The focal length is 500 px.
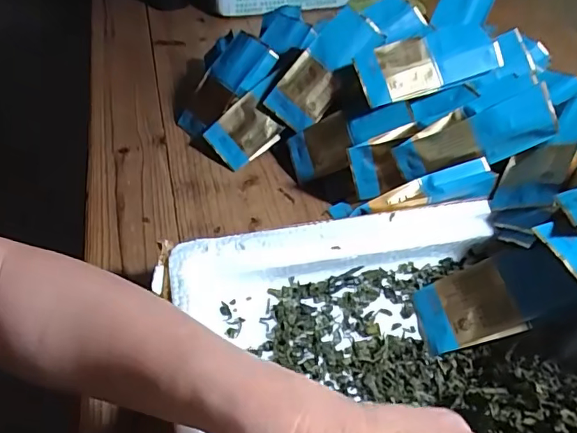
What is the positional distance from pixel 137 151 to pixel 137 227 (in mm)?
117

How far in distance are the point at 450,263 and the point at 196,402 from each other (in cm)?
26.9

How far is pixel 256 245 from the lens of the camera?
39.0cm

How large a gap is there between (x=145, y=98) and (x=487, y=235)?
0.435 metres

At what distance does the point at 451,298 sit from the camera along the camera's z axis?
1.218 ft

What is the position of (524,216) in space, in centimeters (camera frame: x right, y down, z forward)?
(18.8, 0.0, 39.7)

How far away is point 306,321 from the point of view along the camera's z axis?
14.63 inches

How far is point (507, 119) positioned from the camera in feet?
1.379

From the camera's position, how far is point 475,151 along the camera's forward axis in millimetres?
432

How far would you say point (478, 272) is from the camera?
367mm

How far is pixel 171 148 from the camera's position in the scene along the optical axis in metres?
0.540

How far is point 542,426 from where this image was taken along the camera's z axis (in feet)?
0.926

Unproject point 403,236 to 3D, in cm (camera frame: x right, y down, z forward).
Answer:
(9.3, 1.6, 40.8)

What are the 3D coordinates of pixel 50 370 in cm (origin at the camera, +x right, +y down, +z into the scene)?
(-12.5, 8.1, 26.4)

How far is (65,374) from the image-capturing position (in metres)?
0.264

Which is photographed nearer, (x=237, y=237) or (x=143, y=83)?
(x=237, y=237)

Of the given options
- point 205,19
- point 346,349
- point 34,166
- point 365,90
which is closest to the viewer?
point 346,349

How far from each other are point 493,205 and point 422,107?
0.415 ft

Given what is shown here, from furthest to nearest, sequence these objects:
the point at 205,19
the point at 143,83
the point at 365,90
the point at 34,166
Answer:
the point at 34,166 > the point at 205,19 > the point at 143,83 > the point at 365,90

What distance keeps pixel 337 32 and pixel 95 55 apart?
365 mm

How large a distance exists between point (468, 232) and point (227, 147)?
0.263 meters

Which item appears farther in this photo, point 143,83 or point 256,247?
point 143,83
